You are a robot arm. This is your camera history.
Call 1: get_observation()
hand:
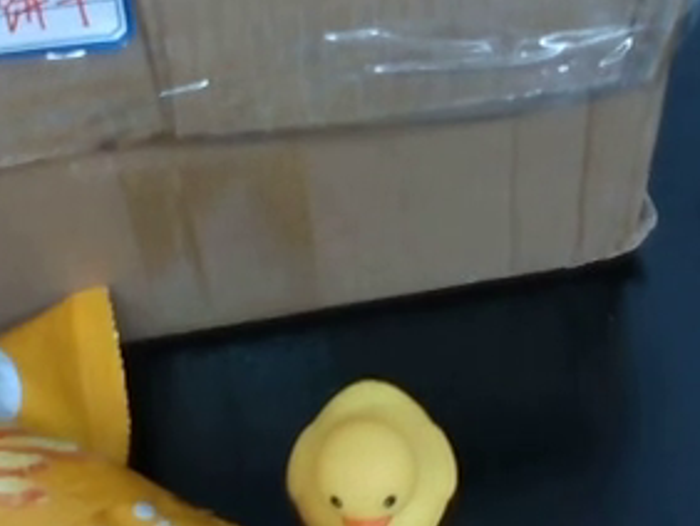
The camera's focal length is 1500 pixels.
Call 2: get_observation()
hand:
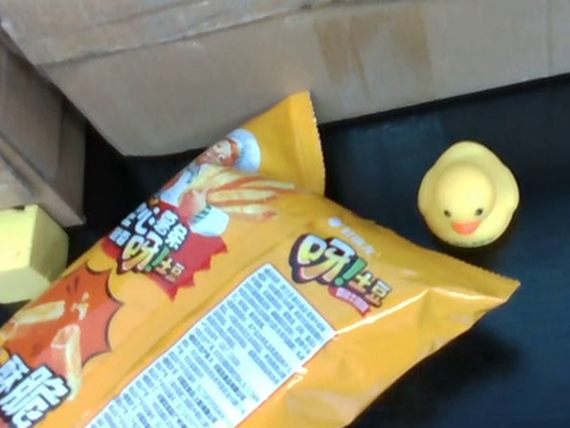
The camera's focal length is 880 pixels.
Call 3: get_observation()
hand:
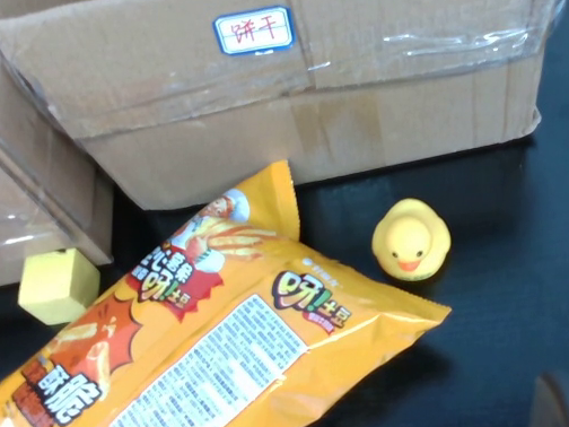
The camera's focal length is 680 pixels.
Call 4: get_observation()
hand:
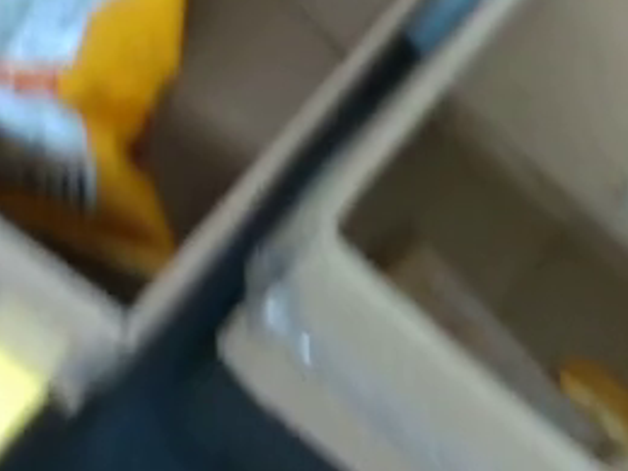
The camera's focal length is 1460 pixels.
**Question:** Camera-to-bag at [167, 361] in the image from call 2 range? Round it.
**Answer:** ~36cm.

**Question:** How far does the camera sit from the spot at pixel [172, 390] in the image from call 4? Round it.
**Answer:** ~60cm.

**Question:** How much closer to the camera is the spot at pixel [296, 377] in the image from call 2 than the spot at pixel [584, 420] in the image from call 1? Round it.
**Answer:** 11cm.

